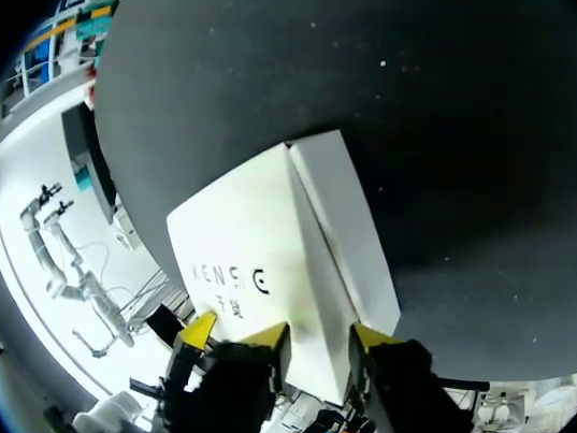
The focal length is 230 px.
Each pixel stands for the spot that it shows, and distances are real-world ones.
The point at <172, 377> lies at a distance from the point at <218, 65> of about two hundred fifty-seven millimetres.
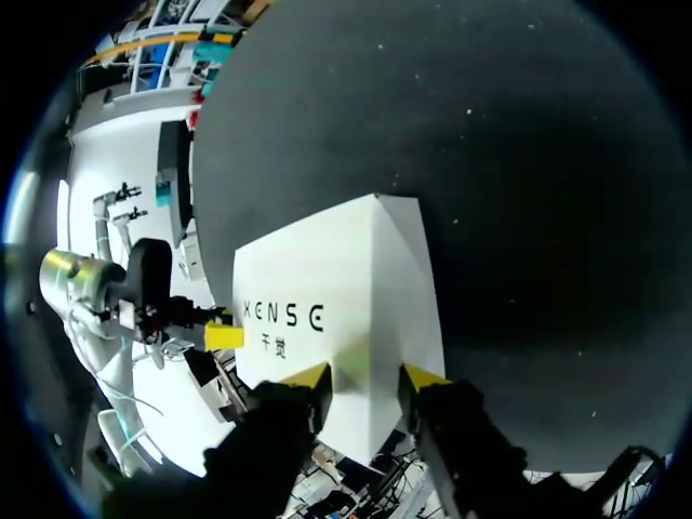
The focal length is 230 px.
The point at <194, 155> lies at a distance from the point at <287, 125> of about five hundred ninety-eight millimetres.
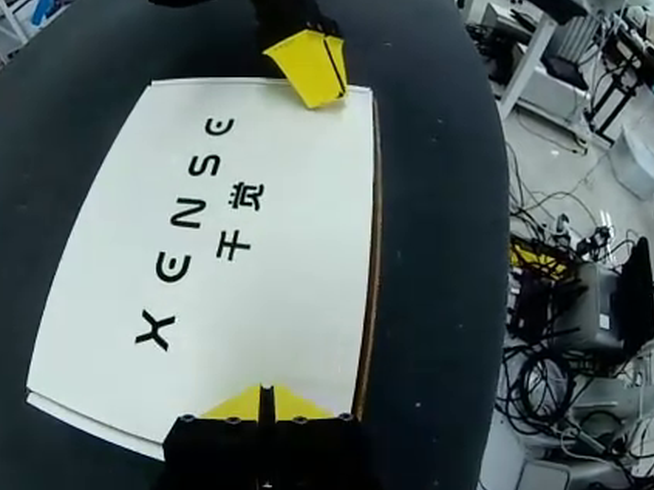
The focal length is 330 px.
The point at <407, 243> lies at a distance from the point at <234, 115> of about one hundred sixteen millimetres.
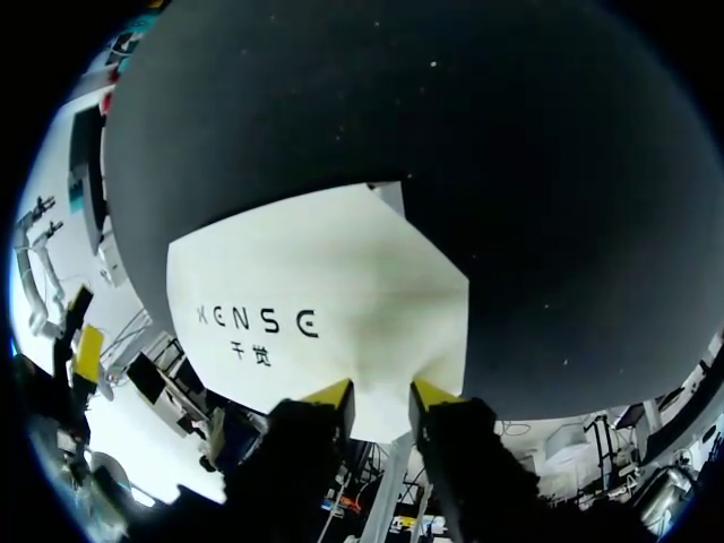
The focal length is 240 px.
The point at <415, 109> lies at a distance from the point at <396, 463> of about one thousand sixty-five millimetres.
